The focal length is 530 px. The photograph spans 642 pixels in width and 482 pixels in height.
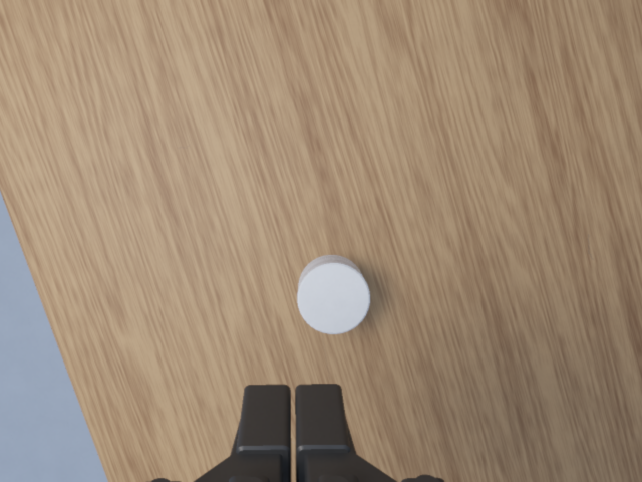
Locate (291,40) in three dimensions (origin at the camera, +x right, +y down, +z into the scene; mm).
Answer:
(-12, -81, 215)

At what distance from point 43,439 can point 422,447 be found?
851 millimetres

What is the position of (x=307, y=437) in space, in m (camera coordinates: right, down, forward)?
(-0.003, 0.037, 0.100)

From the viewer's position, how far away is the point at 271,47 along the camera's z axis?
0.705 ft

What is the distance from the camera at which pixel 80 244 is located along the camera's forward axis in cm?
22.3

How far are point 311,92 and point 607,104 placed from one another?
4.76 inches

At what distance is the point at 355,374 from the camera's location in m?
0.233

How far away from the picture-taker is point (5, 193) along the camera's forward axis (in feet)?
0.720

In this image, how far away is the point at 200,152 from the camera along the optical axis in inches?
8.63

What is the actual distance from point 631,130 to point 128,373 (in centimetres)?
23.6

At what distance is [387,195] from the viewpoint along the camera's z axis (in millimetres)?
223

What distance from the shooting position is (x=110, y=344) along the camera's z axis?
0.750 feet

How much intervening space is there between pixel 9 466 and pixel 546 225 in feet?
3.220

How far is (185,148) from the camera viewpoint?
21.9 cm
